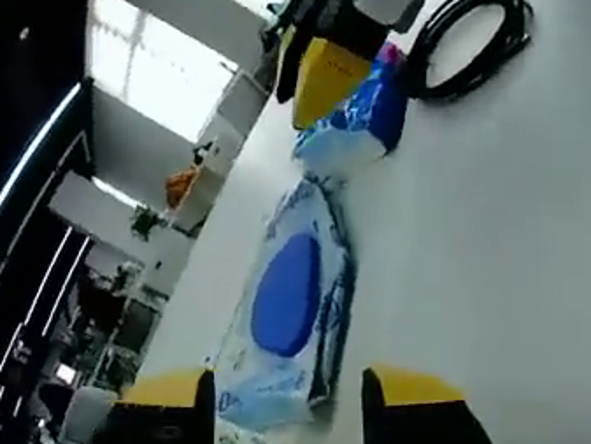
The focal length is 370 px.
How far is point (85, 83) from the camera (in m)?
3.999
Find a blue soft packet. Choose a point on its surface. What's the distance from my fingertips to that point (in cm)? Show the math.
Where the fingertips would meet: pixel (291, 340), depth ~ 12.4 cm
Blue soft packet: pixel (360, 132), depth ~ 30.3 cm
Forward = object depth - fingertip depth = 30.3 - 12.4 = 17.9 cm
Right of the fingertips ~ 5.4 cm
Down from the fingertips ~ -10.5 cm
Total distance = sqrt(forward**2 + right**2 + down**2) = sqrt(17.9**2 + 5.4**2 + (-10.5)**2) = 21.4 cm
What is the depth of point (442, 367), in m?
0.150
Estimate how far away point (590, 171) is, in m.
0.127
